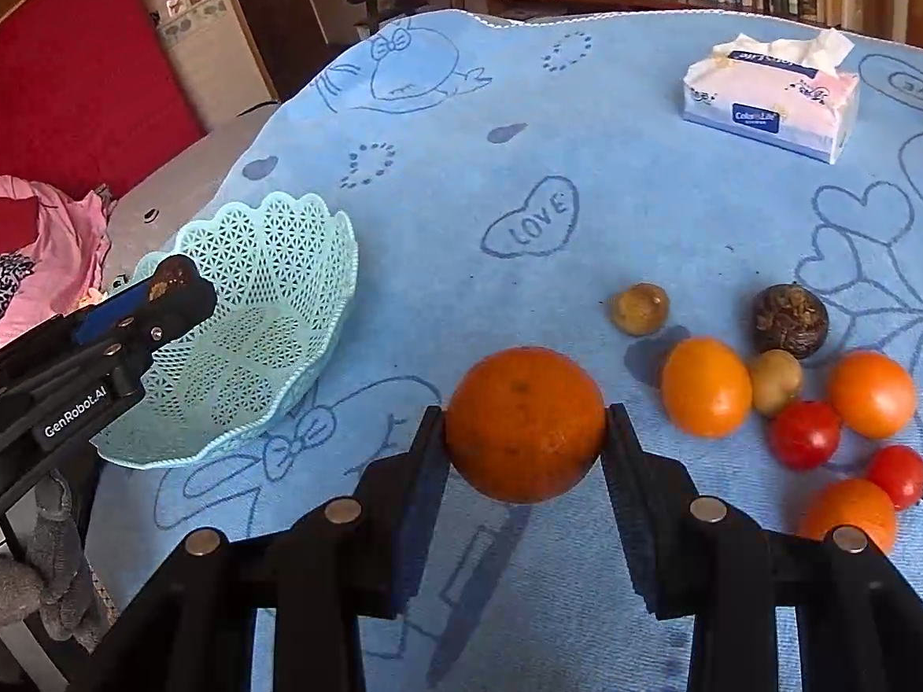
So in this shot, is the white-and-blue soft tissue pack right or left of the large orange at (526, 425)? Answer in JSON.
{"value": "right"}
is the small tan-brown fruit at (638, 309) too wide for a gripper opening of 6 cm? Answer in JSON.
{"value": false}
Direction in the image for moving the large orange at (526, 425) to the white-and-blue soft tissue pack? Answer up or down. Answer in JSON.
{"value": "up"}
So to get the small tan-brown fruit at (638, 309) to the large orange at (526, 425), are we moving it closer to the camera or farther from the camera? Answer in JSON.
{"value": "closer"}
